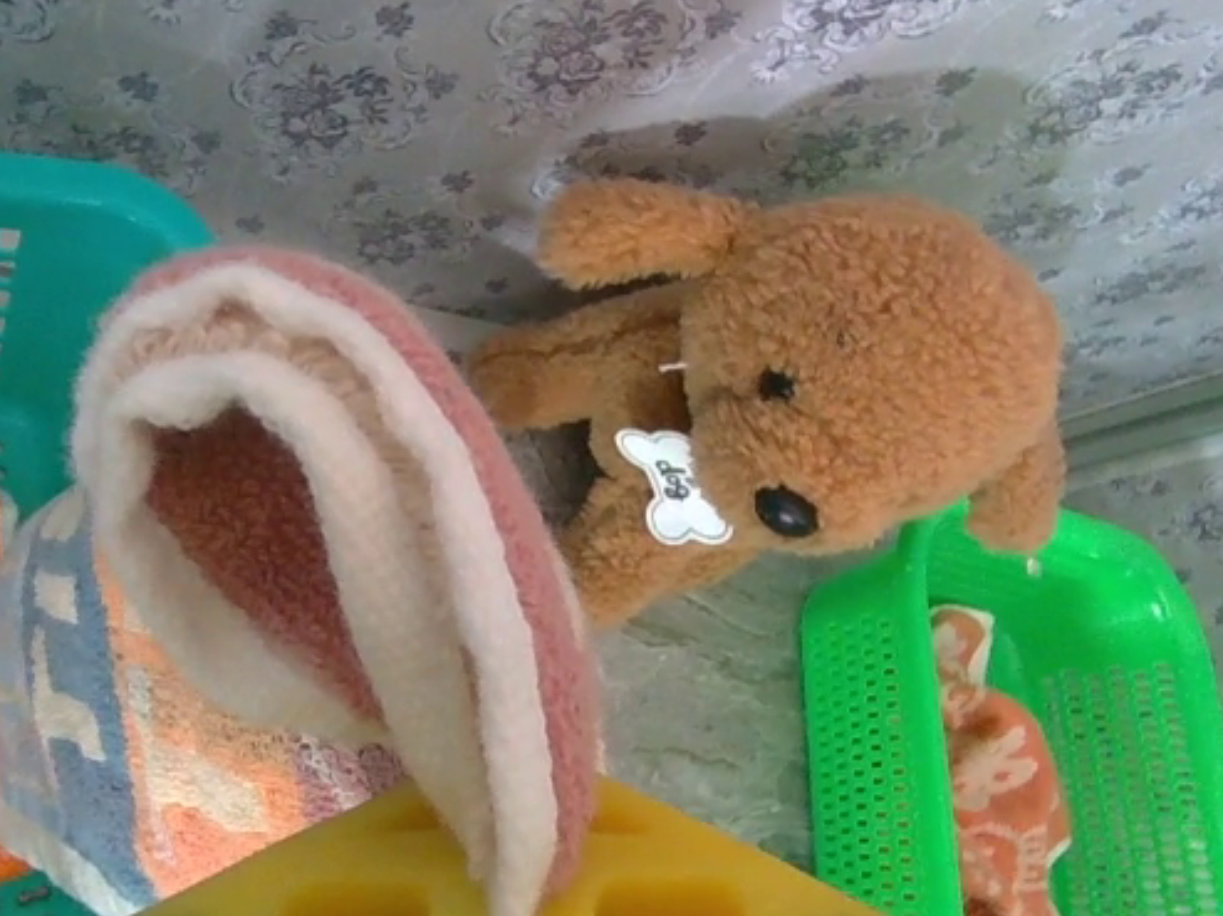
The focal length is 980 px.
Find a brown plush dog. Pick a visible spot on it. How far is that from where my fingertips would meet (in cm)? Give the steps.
Where the fingertips would meet: pixel (508, 832), depth ≈ 9.3 cm
Brown plush dog: pixel (847, 352), depth ≈ 28.0 cm
Ahead = object depth - fingertip depth = 28.0 - 9.3 = 18.7 cm
Right of the fingertips ≈ 10.1 cm
Down from the fingertips ≈ -6.8 cm
Straight-line distance = √(ahead² + right² + down²) = √(18.7² + 10.1² + (-6.8)²) = 22.3 cm
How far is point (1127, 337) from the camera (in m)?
0.546
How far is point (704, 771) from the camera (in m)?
0.456
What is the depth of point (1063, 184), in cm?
38.5
